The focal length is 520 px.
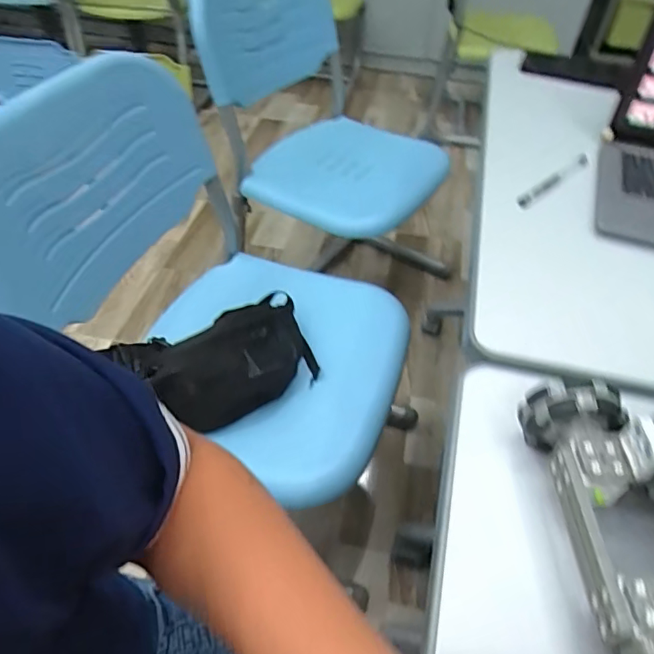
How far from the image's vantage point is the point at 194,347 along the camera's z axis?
24.87 inches

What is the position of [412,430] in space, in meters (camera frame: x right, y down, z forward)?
(0.176, 0.213, 1.057)

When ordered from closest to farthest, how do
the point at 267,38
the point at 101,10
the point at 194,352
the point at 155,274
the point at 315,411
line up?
1. the point at 194,352
2. the point at 315,411
3. the point at 267,38
4. the point at 155,274
5. the point at 101,10

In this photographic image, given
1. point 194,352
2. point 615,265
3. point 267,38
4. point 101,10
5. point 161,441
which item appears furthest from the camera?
point 101,10

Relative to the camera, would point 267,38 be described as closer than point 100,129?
No

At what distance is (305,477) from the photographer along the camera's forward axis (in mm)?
640

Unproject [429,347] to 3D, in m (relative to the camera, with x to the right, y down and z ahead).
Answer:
(0.238, 0.049, 1.200)

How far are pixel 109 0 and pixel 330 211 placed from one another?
1355 millimetres

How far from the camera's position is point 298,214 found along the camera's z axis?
3.310ft

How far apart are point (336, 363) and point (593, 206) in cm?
38.8

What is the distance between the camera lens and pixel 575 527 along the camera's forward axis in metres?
0.288

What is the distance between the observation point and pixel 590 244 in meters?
0.499

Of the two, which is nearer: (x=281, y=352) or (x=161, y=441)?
(x=161, y=441)

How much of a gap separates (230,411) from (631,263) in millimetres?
482

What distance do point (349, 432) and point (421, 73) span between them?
1700 mm

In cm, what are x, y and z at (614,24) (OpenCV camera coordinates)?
(91.1, -95.8, 164.4)

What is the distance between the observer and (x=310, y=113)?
191.6cm

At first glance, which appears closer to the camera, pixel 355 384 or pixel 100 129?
pixel 100 129

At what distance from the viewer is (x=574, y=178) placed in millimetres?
554

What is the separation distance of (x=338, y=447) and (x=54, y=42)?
6.319 ft

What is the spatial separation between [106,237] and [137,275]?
28.06 inches

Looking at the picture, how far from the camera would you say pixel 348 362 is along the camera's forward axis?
2.476 ft

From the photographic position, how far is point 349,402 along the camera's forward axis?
717 millimetres
